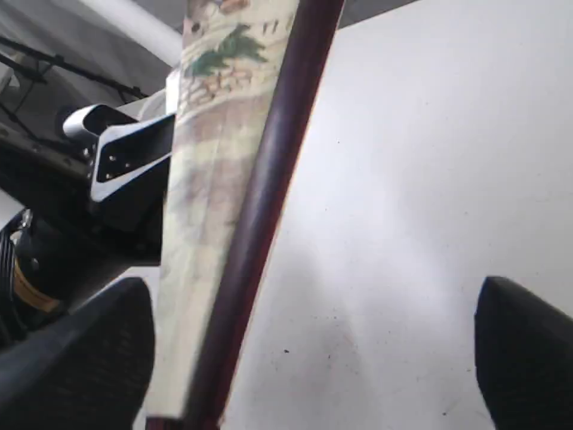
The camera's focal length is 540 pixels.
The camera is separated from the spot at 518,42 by 35 centimeters.
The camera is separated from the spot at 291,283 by 41 centimeters.
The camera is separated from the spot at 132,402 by 11 centimeters.
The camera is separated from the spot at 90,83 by 248 centimeters.
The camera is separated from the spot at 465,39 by 39 centimeters.
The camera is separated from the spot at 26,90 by 239 centimeters.
